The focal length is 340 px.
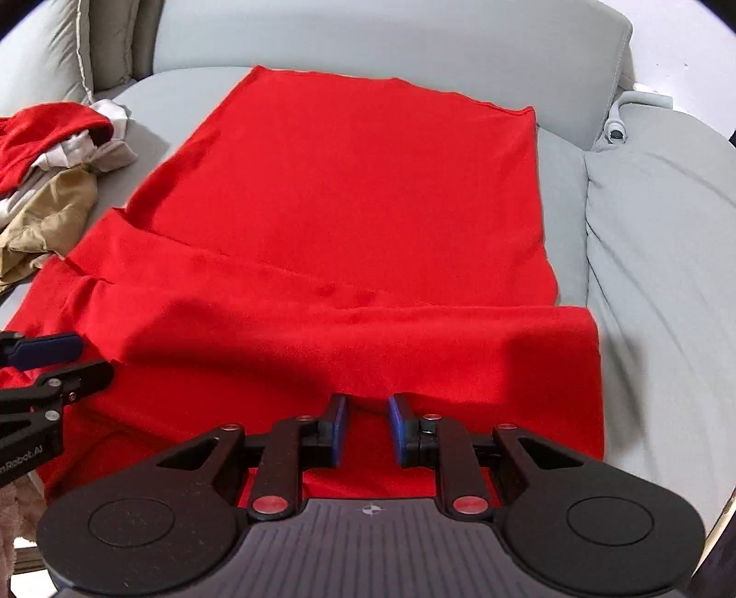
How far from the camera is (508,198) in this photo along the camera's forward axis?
27.0cm

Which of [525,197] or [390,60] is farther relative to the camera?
[390,60]

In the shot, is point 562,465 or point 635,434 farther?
point 635,434

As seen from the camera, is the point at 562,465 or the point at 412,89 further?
the point at 412,89

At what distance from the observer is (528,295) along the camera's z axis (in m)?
0.214

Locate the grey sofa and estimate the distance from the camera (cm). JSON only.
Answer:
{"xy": [653, 258], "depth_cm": 22.7}

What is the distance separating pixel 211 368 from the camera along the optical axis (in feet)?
0.515

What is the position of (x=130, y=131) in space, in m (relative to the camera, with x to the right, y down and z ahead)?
(-0.324, -0.256, 0.318)

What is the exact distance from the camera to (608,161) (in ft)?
1.031

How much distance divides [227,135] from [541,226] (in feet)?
1.054

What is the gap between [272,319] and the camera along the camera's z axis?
0.172 m

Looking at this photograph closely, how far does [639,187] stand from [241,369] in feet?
1.356

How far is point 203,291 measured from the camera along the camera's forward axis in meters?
0.182

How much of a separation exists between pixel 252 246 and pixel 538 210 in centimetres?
24.0

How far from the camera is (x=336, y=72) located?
0.413 metres

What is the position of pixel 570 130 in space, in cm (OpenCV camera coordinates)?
(27.9, -27.2, 36.7)

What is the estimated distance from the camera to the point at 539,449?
75 mm

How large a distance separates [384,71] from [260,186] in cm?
30.7
